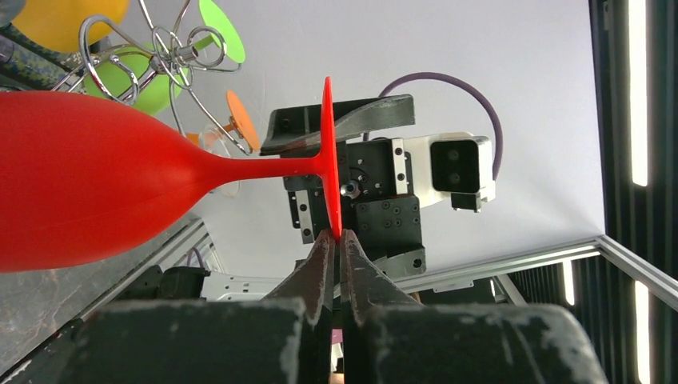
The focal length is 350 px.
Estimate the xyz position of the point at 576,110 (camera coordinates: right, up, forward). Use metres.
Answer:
(0.484, 0.171, 0.712)

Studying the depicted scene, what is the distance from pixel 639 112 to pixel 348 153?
260.0cm

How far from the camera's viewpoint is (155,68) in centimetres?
30.6

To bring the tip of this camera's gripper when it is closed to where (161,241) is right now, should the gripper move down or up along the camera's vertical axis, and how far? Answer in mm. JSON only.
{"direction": "down", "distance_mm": 80}

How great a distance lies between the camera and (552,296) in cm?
406.0

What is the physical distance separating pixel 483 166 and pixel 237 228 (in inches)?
28.43

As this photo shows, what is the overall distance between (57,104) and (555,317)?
13.9cm

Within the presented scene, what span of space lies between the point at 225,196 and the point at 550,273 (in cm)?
427.3

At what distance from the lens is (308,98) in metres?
0.748

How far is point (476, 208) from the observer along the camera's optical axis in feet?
0.904

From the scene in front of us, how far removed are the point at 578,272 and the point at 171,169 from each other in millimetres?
4173

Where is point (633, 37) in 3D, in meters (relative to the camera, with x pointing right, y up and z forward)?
(1.710, 0.922, 2.024)

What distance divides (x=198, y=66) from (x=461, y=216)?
653 mm

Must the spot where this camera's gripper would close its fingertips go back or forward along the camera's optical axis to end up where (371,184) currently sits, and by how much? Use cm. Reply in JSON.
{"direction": "forward", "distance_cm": 13.2}

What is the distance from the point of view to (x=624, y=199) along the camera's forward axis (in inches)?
94.89

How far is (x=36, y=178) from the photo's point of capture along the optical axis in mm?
99

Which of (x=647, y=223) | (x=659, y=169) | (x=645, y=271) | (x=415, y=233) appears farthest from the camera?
(x=647, y=223)

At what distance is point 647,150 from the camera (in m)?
2.089

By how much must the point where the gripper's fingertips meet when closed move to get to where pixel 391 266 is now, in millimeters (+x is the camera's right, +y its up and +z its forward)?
(37, -36, 108)

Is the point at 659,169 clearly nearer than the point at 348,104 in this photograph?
No

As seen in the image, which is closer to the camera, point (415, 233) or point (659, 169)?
point (415, 233)

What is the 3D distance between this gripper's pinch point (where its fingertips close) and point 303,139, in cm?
6.7

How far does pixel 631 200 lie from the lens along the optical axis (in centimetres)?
233.7

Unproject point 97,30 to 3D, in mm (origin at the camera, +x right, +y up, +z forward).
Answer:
(-249, 163, 343)

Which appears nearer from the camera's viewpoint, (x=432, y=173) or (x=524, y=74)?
(x=432, y=173)

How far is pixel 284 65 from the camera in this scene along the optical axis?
0.730 meters

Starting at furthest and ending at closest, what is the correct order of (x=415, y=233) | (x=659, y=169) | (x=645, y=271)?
(x=659, y=169)
(x=645, y=271)
(x=415, y=233)
